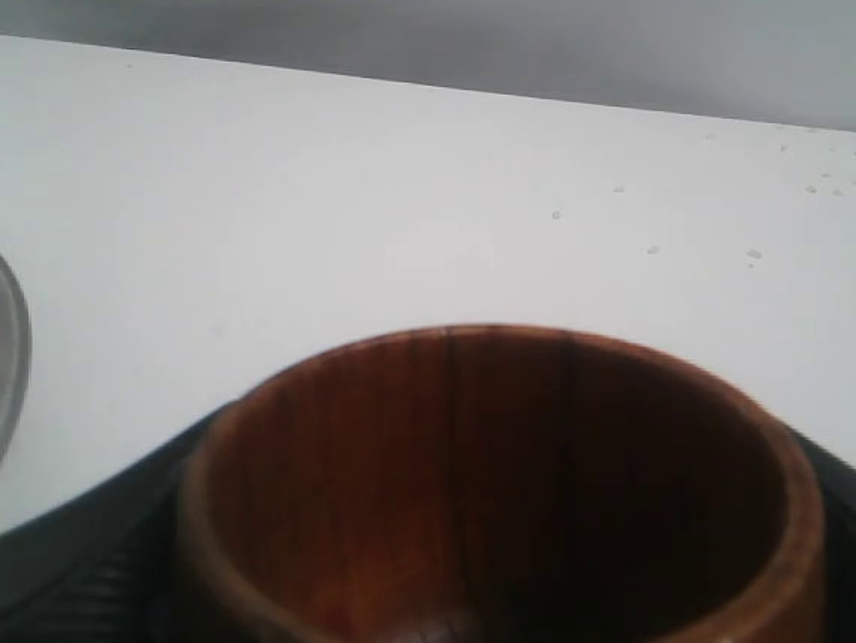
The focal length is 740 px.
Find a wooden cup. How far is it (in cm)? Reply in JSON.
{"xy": [455, 501], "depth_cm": 11.9}
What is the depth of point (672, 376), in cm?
10.8
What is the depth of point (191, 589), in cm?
7.3
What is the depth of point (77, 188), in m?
0.28
